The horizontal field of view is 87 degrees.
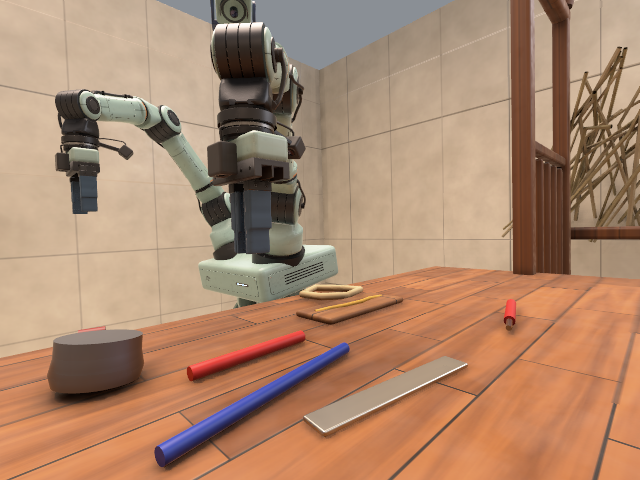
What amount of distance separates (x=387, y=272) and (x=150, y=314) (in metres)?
1.636

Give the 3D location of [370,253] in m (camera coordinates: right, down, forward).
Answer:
(0.401, 0.107, 2.662)

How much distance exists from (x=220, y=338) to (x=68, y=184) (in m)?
1.740

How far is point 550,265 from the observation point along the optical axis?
1205 mm

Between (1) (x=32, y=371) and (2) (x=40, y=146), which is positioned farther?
(2) (x=40, y=146)

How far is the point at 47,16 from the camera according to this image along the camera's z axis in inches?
65.63

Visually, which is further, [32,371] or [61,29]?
[61,29]

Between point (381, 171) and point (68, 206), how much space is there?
6.488ft

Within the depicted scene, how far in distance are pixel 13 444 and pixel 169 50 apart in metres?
2.360

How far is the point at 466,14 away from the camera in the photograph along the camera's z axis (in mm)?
2054

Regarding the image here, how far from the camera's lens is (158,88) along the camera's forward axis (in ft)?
6.672

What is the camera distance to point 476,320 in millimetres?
548

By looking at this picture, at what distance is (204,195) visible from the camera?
1130 millimetres

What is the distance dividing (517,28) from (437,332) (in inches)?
39.18

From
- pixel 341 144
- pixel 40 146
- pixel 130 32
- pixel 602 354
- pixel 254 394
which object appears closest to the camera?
pixel 254 394

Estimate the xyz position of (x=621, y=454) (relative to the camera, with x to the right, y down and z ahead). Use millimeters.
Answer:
(203, 145, 226)

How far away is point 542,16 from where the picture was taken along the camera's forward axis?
1.777 m

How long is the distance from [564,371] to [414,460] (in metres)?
0.232

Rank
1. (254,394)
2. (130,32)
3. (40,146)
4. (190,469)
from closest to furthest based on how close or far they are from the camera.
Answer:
(190,469) < (254,394) < (40,146) < (130,32)

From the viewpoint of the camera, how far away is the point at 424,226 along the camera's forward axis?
231.9 cm

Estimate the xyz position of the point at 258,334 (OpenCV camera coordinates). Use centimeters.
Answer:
(-9.3, 14.3, 50.9)

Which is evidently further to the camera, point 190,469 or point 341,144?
point 341,144

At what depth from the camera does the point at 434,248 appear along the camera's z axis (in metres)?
2.273
